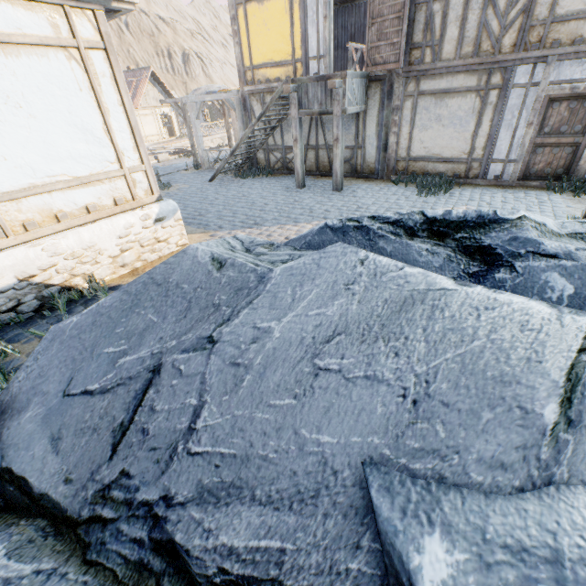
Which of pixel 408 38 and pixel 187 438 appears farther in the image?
pixel 408 38

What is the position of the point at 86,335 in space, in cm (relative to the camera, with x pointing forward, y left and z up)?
(241, 170, -35)

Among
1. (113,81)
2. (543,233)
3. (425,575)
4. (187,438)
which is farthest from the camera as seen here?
(113,81)

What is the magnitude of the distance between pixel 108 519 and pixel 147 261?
191 inches

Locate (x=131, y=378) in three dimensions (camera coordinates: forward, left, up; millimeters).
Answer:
(2170, 1197, -634)

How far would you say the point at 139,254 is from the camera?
573cm

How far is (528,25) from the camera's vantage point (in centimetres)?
685

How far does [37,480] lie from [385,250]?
3.18 meters

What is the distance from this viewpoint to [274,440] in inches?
68.3

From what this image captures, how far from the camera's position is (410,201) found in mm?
7965

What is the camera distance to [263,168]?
492 inches

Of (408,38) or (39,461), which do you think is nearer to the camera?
(39,461)

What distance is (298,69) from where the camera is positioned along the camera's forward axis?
9.87 meters

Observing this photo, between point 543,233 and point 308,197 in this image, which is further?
point 308,197

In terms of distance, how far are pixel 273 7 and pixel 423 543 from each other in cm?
1306

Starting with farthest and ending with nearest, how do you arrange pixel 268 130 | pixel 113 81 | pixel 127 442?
pixel 268 130
pixel 113 81
pixel 127 442

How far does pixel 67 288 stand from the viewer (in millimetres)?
4895

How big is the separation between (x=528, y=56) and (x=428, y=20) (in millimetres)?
2635

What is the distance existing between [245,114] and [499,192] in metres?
9.40

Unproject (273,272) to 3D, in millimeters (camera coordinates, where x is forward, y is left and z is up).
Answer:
(2164, 145, 152)

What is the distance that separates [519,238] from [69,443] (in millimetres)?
3701

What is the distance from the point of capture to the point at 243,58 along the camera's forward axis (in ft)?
34.9

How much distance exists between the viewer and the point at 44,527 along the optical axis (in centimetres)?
202
